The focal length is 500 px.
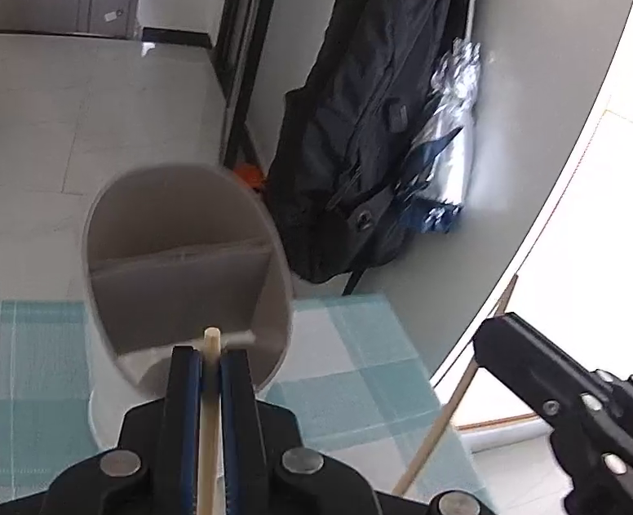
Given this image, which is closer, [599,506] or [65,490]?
[65,490]

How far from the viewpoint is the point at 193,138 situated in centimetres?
156.4

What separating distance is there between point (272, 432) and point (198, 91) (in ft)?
6.470

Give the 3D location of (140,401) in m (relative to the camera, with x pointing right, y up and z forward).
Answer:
(-0.082, -0.070, 0.224)

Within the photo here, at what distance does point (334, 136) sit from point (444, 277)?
223 millimetres

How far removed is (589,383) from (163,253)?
0.210 meters

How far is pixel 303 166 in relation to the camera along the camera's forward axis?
61.9 cm

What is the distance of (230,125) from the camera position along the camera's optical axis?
1.133 metres

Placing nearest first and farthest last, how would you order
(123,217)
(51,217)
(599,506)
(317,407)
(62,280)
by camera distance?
(599,506) < (123,217) < (317,407) < (62,280) < (51,217)

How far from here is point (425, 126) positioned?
1.791ft

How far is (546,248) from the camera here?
0.522 m

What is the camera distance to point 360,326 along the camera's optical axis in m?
0.473

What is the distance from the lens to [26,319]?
0.353 meters

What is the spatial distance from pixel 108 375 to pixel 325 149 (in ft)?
1.412

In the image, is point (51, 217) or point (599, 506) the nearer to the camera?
point (599, 506)

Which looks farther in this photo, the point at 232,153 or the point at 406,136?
the point at 232,153

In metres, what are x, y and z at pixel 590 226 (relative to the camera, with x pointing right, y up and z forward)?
(0.322, 0.032, 0.523)

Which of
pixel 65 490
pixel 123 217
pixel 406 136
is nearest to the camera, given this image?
pixel 65 490

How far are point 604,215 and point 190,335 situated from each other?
1.575 ft

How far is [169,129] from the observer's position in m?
1.575

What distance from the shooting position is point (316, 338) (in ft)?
1.461

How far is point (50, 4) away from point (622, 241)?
8.158ft

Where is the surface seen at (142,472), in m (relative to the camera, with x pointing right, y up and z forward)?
(-0.027, -0.035, 0.073)
